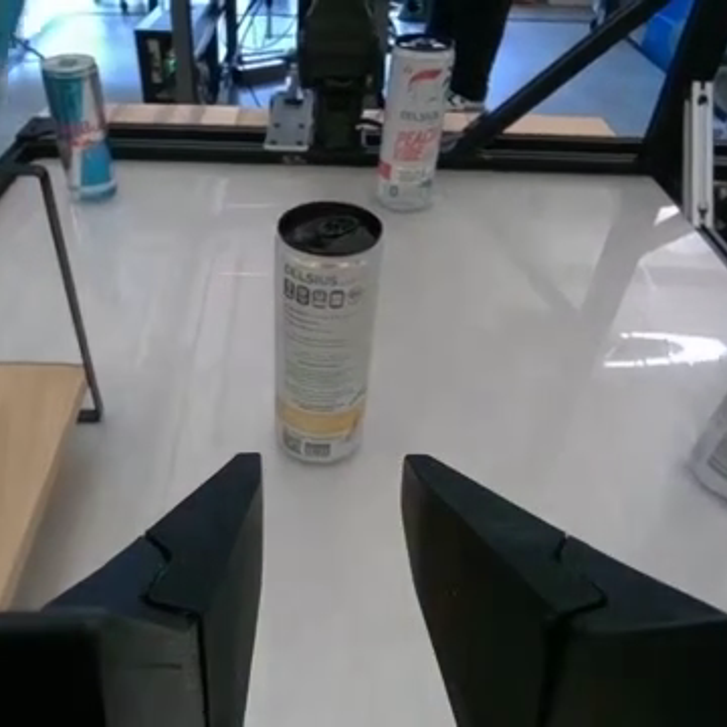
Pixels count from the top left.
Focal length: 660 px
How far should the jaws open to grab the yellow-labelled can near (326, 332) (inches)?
2.1 in
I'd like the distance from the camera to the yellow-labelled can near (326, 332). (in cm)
34.7 cm
